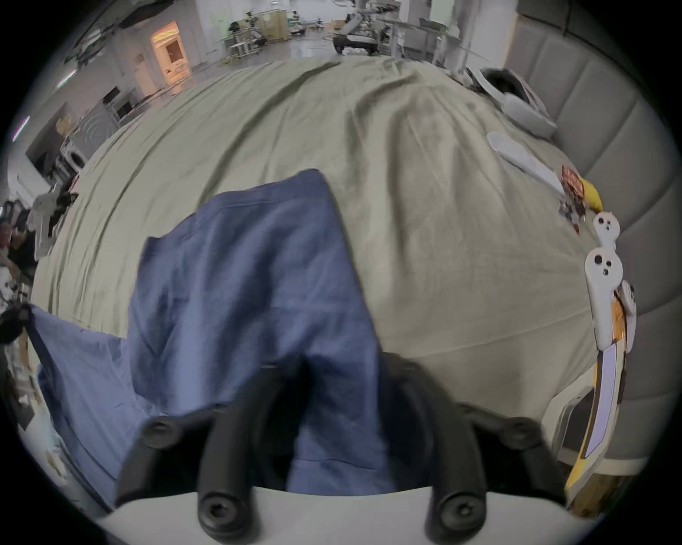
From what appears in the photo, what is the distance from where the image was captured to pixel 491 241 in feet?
0.442

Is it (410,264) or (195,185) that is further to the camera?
(195,185)

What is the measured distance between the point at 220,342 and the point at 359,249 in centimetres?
10.8

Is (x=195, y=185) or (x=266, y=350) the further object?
(x=195, y=185)

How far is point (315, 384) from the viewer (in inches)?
4.33

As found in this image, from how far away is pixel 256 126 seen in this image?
0.606 feet

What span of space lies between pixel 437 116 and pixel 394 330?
27.9cm

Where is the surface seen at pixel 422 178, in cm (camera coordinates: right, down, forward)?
(7.0, -8.2, 15.4)

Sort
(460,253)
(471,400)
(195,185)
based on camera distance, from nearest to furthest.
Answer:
(471,400) < (460,253) < (195,185)

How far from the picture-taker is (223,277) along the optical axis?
0.123 metres

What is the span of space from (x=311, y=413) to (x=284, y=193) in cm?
15.4

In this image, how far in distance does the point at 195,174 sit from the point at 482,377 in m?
0.304

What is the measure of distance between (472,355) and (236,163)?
252mm

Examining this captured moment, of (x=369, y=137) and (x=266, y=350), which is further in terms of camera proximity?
(x=369, y=137)

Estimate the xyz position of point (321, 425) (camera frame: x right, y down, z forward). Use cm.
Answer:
(-1.2, 9.0, 9.7)

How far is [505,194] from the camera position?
15.4 cm

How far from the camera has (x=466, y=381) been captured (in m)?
0.101

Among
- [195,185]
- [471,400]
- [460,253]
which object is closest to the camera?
[471,400]

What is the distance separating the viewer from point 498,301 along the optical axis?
0.388 ft

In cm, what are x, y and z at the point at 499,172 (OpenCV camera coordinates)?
(18.2, -11.6, 16.6)

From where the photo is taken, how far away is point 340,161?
15.7 cm

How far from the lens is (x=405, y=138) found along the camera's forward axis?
0.174 metres

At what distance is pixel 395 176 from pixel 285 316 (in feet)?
0.453
